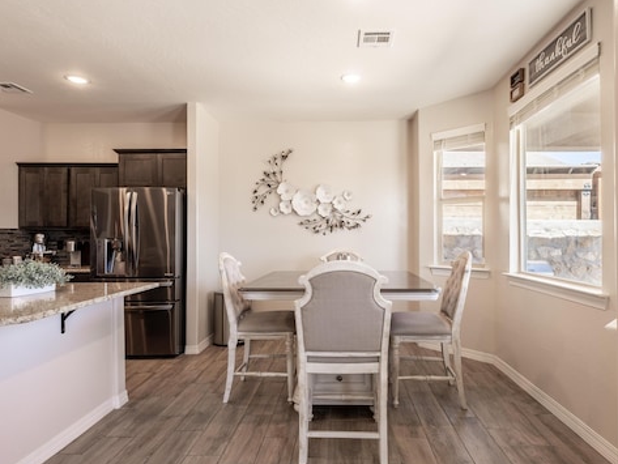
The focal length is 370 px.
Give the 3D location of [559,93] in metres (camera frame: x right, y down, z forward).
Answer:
(1.65, -0.91, 2.31)

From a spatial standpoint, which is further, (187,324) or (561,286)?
(187,324)

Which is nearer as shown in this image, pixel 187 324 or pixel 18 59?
pixel 18 59

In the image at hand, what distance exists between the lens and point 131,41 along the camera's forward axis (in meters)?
2.66

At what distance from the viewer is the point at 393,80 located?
10.5 feet

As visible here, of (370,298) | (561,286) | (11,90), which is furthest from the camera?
(11,90)

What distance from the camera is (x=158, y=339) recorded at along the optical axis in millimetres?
3683

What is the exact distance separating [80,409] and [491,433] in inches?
96.7

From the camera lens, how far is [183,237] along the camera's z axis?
390 centimetres

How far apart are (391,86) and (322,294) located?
2.31 m

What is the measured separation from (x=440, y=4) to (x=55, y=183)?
435 centimetres

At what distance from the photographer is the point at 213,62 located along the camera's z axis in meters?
2.94

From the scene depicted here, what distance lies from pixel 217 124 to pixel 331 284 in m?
3.27

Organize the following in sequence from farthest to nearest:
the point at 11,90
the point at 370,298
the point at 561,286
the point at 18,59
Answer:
the point at 11,90, the point at 18,59, the point at 561,286, the point at 370,298

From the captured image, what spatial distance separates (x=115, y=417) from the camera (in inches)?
96.8

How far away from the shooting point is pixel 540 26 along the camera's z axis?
2324mm

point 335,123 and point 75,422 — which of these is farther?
point 335,123

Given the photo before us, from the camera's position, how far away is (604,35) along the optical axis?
75.0 inches

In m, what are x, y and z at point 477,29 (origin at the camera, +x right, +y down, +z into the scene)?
(1.12, -1.34, 2.36)

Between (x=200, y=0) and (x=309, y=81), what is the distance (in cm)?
127

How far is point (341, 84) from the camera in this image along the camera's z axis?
3.30 metres

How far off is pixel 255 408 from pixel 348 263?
1.38 m

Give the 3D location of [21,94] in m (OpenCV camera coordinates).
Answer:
(-2.75, -1.32, 3.73)
